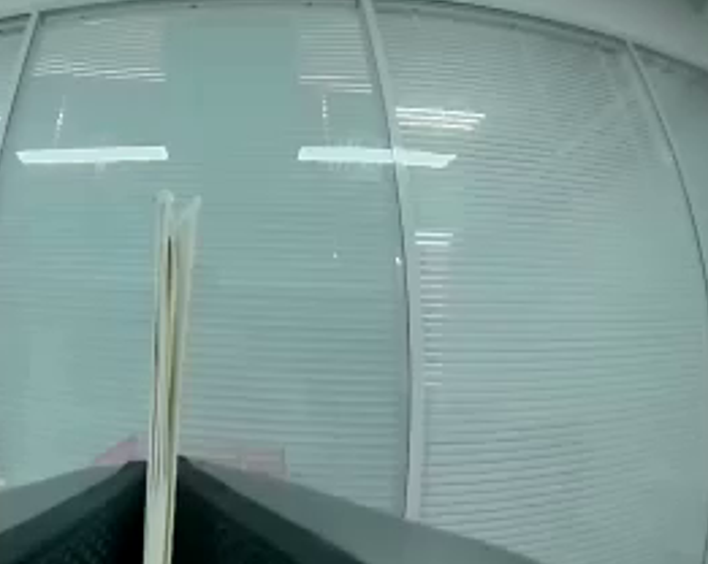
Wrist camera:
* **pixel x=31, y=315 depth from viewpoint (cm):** 76.3
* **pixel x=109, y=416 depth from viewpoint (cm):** 77.7
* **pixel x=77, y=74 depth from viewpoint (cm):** 94.0
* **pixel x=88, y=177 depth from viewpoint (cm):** 88.1
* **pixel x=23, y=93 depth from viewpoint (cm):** 87.6
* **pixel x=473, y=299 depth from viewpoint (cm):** 108.3
